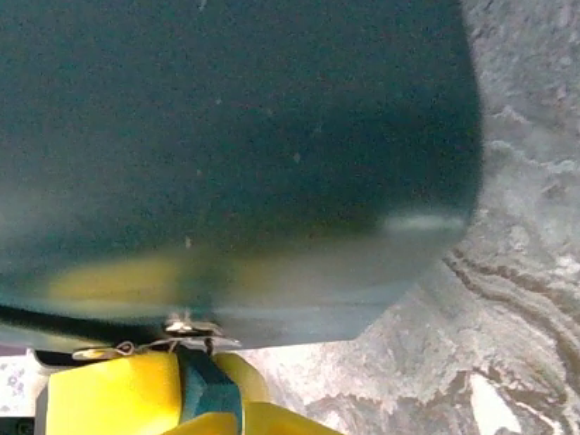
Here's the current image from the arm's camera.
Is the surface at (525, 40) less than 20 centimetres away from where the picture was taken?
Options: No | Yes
Yes
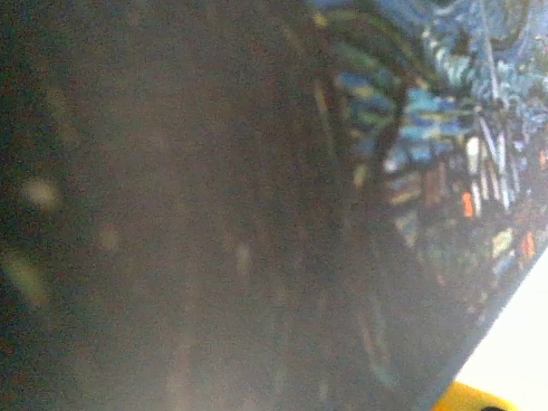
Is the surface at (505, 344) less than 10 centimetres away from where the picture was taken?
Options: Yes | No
No
